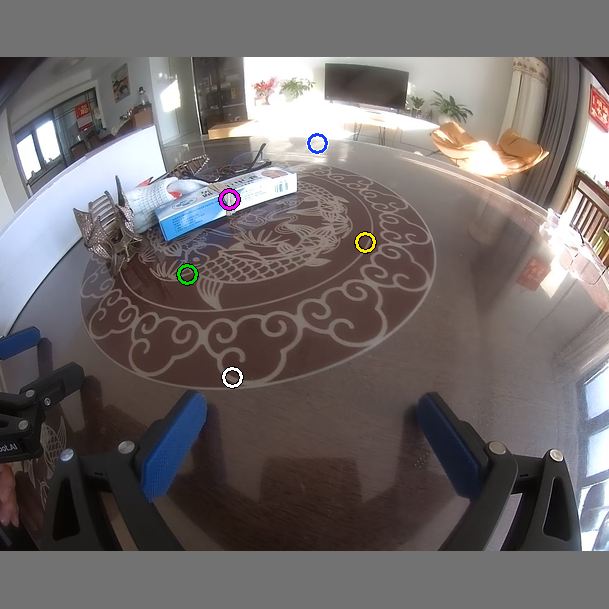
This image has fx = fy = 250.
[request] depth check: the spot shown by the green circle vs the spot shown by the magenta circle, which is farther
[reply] The spot shown by the magenta circle
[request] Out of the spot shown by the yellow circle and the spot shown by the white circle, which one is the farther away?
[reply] The spot shown by the yellow circle
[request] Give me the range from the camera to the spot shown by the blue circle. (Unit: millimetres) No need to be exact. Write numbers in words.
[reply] Four hundred one millimetres
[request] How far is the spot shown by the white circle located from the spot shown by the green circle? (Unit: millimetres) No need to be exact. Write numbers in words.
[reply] Ninety-three millimetres
